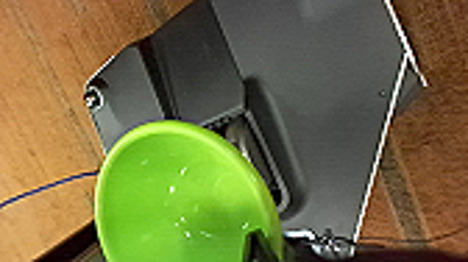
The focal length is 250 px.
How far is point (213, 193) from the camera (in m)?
0.158
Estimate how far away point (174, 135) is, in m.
0.141
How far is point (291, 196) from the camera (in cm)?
40.1
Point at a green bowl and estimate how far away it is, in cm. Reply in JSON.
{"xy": [185, 199], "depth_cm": 15.8}
